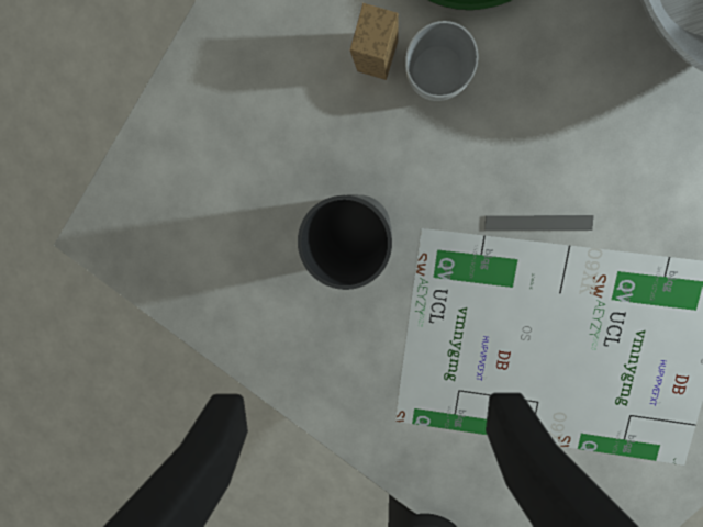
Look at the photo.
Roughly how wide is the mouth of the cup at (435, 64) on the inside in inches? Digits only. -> 2.2
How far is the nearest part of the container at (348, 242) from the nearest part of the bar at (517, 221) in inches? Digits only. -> 3.6
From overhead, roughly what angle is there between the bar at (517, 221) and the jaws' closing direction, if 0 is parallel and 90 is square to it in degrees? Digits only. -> 0
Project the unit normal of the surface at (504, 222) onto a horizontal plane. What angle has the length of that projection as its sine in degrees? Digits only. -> 2
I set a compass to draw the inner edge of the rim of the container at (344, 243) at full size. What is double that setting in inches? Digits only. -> 2.5
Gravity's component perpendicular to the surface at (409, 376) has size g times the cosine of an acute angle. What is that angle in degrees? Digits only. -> 0
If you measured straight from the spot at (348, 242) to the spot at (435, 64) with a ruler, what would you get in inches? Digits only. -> 7.2
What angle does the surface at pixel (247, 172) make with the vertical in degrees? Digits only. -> 90
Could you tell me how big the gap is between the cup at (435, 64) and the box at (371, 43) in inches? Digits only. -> 0.5
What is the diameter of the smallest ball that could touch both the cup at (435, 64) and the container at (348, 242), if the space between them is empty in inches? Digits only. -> 3.9
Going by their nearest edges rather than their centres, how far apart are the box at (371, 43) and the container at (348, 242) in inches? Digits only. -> 4.2
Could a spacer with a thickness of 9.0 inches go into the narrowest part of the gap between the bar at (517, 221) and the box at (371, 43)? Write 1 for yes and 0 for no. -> 0
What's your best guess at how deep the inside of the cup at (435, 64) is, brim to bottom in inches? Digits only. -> 1.6
